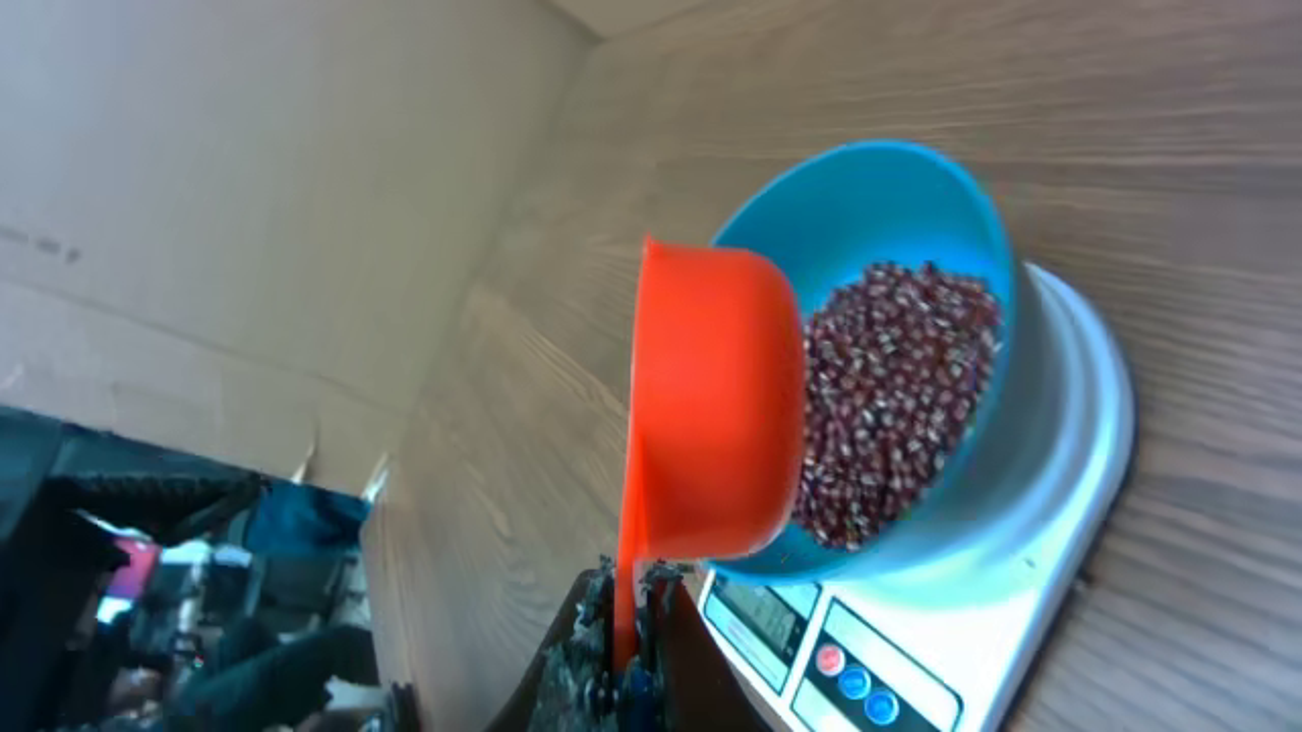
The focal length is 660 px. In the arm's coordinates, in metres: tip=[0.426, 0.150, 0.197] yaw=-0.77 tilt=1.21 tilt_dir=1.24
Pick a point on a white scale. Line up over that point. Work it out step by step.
White scale: at (892, 651)
Going straight down, the gripper lands at: (1140, 711)
Gap right in the image ~ -0.071 m
Gap up in the image ~ 0.024 m
Image right, in the arm's axes = (cos(yaw), sin(yaw)) = (cos(-0.77), sin(-0.77)) = (0.718, -0.696)
Image up, in the arm's axes = (-sin(yaw), cos(yaw)) = (0.696, 0.718)
Move = gap right * image right + gap up * image up = -0.071 * (0.718, -0.696) + 0.024 * (0.696, 0.718) = (-0.034, 0.067) m
Target = tip + move = (0.426, 0.150) + (-0.034, 0.067) = (0.392, 0.217) m
Length of the move = sqrt((-0.034)**2 + 0.067**2) = 0.075 m
Lined up already (within 0.02 m)? 0.075 >= 0.02, so no
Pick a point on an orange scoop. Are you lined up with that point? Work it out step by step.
Orange scoop: at (717, 415)
Going straight down, the gripper lands at: (1140, 711)
Gap right in the image ~ 0.012 m (measured parallel to the ground, though from here the point appears left of the landing spot)
Gap up in the image ~ 0.027 m
Image right, in the arm's axes = (cos(yaw), sin(yaw)) = (cos(-0.77), sin(-0.77)) = (0.718, -0.696)
Image up, in the arm's axes = (-sin(yaw), cos(yaw)) = (0.696, 0.718)
Move = gap right * image right + gap up * image up = 0.012 * (0.718, -0.696) + 0.027 * (0.696, 0.718) = (0.027, 0.011) m
Target = tip + move = (0.426, 0.150) + (0.027, 0.011) = (0.453, 0.161) m
Length of the move = sqrt(0.027**2 + 0.011**2) = 0.029 m
Lined up (within 0.02 m)? 0.029 >= 0.02, so no
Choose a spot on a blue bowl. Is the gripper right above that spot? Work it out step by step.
Blue bowl: at (879, 202)
Going straight down, the gripper lands at: (1140, 711)
Gap right in the image ~ -0.005 m
Gap up in the image ~ 0.179 m
Image right, in the arm's axes = (cos(yaw), sin(yaw)) = (cos(-0.77), sin(-0.77)) = (0.718, -0.696)
Image up, in the arm's axes = (-sin(yaw), cos(yaw)) = (0.696, 0.718)
Move = gap right * image right + gap up * image up = -0.005 * (0.718, -0.696) + 0.179 * (0.696, 0.718) = (0.121, 0.132) m
Target = tip + move = (0.426, 0.150) + (0.121, 0.132) = (0.547, 0.282) m
Length of the move = sqrt(0.121**2 + 0.132**2) = 0.179 m
Lined up (within 0.02 m)? 0.179 >= 0.02, so no
